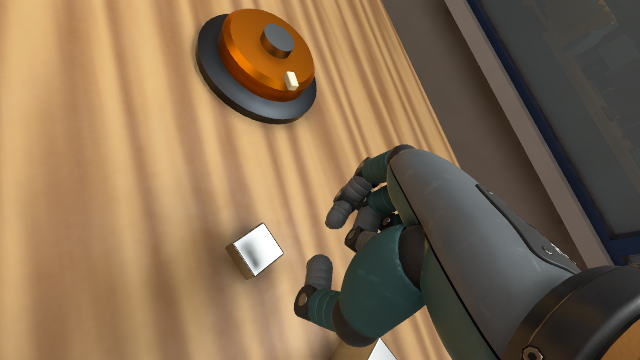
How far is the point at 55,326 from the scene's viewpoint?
0.17 meters

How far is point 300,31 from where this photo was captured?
421 millimetres

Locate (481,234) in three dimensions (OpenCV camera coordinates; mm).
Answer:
(46, 15, 79)

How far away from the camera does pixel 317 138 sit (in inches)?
14.03

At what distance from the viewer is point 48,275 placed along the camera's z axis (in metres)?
0.18

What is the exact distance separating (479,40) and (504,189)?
81.2 cm

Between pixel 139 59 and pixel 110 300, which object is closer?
pixel 110 300

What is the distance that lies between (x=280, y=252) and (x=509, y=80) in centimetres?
158.7

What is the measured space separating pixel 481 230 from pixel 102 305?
0.23 metres

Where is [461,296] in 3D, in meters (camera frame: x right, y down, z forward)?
(0.036, 0.030, 0.071)

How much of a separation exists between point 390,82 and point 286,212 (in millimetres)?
350

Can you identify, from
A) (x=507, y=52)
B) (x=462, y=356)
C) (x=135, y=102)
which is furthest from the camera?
(x=507, y=52)

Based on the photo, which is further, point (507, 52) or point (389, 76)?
point (507, 52)

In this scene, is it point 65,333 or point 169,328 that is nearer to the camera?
point 65,333

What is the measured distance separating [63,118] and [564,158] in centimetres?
169.4

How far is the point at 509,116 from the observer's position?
1356mm

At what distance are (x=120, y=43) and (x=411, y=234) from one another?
31.1cm

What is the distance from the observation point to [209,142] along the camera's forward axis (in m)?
0.27

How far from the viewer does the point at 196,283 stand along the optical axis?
222mm

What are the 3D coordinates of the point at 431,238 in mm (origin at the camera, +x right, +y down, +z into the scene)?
(35, 18, 87)

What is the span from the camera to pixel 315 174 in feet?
1.09

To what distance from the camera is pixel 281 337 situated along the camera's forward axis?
0.24m

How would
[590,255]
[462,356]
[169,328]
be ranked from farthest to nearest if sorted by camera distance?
[590,255]
[169,328]
[462,356]
